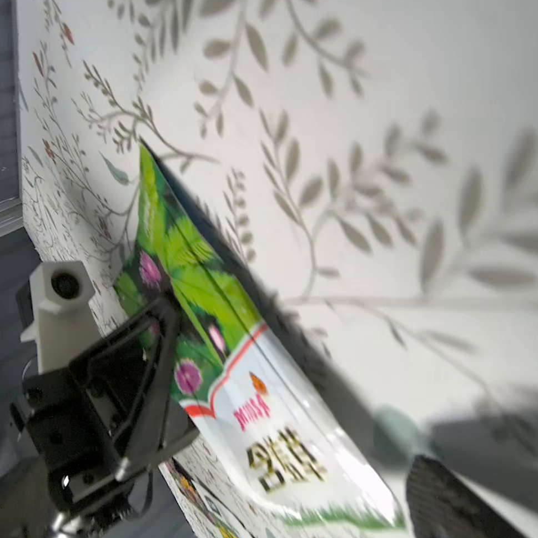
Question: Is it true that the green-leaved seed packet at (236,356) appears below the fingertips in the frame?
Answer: No.

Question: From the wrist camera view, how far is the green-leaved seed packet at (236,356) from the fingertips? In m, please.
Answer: Distance is 0.053 m.

